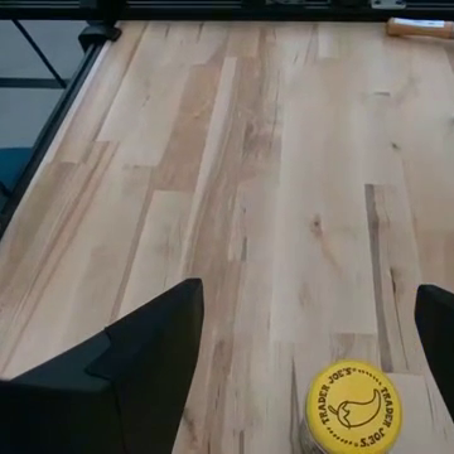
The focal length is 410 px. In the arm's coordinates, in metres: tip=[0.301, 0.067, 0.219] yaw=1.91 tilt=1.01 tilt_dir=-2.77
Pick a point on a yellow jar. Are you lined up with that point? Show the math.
Yellow jar: pixel (352, 424)
Where the gripper would land if lowered vertically: (306, 413)
Error right in the image ≈ 0.022 m
Error up in the image ≈ -0.006 m
Image right, in the arm's axes = (cos(yaw), sin(yaw)) = (cos(1.91), sin(1.91)) = (-0.333, 0.943)
Image up, in the arm's axes = (-sin(yaw), cos(yaw)) = (-0.943, -0.333)
Move = error right · image right + error up · image up = 0.022 · (-0.333, 0.943) + (-0.006) · (-0.943, -0.333) = (-0.002, 0.023) m
Goal = tip + move = (0.301, 0.067) + (-0.002, 0.023) = (0.299, 0.090) m
Length of the move = √((-0.002)² + 0.023²) = 0.023 m
Lined up (within 0.02 m)? 0.023 ≥ 0.02, so no
